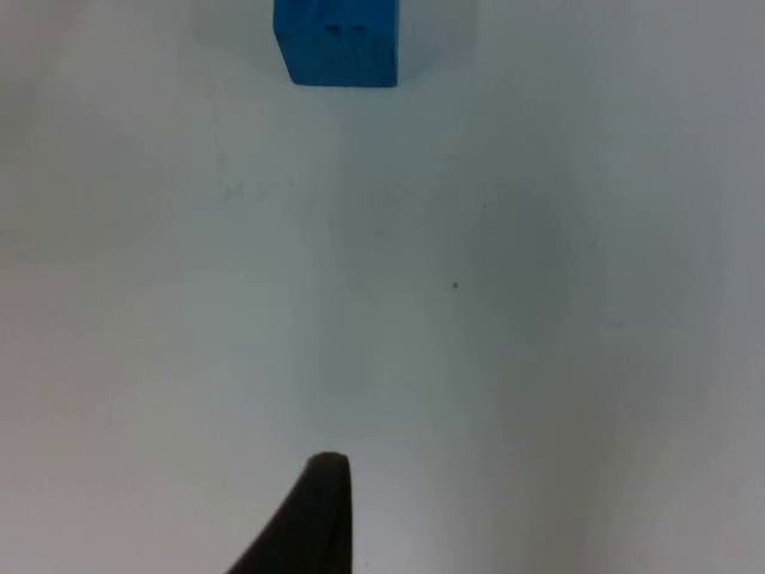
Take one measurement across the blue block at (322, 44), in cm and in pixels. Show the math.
Actual span: about 5.0 cm
Edges: (277, 44), (397, 44)
Span in pixels = 397 - 277 = 120 px
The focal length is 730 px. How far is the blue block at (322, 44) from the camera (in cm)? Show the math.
Distance = focal length * actual span / span in pixels = 730 * 5.0 / 120 = 30.4 cm
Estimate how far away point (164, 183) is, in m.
0.343
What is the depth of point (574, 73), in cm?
34.2
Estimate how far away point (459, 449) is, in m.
0.318
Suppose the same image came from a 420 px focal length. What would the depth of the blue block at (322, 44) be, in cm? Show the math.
Distance = focal length * actual span / span in pixels = 420 * 5.0 / 120 = 17.5 cm
